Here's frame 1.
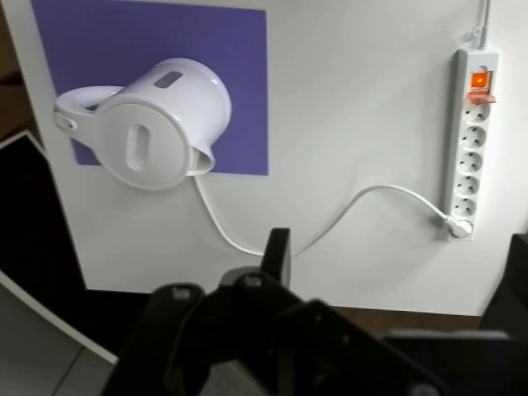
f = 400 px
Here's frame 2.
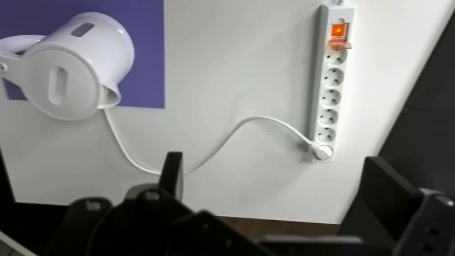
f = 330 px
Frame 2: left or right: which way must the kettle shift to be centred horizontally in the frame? Right
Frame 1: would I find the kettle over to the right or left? Left
